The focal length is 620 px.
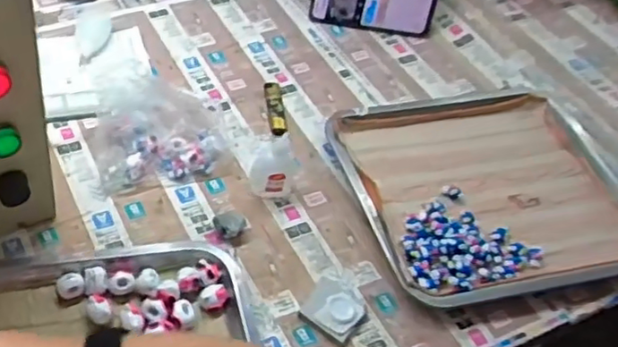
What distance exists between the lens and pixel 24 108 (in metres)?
0.472

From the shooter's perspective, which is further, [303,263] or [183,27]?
[183,27]

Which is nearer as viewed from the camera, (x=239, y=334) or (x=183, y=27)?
(x=239, y=334)

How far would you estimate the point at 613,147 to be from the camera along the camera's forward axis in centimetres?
77.4

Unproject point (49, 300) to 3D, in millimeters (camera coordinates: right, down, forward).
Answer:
(-239, 118, 533)

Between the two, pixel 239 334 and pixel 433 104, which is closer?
pixel 239 334

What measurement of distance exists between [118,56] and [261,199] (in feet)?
0.933

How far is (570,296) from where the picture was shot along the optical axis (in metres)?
0.684

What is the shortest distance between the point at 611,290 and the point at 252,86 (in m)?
0.429

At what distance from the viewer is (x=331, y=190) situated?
2.293 feet

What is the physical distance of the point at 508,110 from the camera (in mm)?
815

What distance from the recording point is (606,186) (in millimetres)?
759

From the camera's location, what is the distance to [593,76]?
0.835m

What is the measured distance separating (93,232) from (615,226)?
21.74 inches

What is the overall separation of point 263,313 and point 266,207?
0.419ft

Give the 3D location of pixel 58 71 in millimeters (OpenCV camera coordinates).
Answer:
(-301, -125, 702)

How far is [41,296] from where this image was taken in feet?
1.747

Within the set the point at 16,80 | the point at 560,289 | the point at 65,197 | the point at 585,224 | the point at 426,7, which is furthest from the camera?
the point at 426,7

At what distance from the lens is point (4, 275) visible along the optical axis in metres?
0.537

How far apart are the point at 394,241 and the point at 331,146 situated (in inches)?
5.21

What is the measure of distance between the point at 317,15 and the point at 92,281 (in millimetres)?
491

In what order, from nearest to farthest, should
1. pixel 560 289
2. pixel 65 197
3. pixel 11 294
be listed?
pixel 11 294 < pixel 65 197 < pixel 560 289

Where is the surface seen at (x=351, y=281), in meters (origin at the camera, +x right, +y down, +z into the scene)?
(0.036, 0.107, 0.635)
